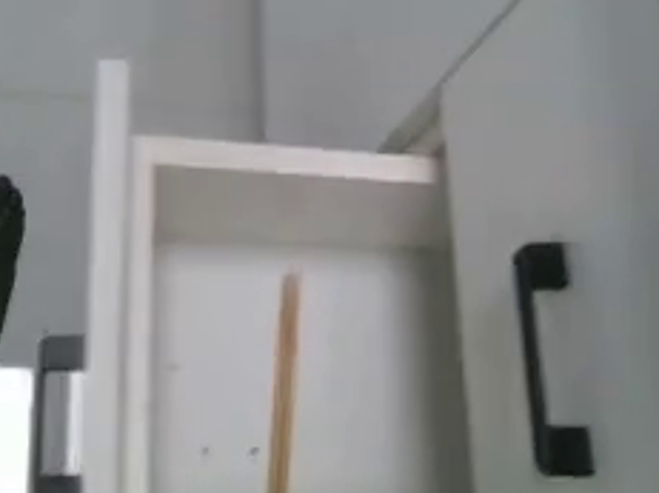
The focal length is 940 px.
How far from the camera would you say the spot at pixel [283, 331] is?
65.2 centimeters

So how far away from us is the spot at pixel [614, 189] in this picture?
37.3 centimeters

Verify: the spot at pixel [115, 309] has smaller depth from the camera than the spot at pixel [409, 18]. Yes or no?
yes

I want to know how far the spot at pixel [629, 463] is from the camera.
35.8 centimeters

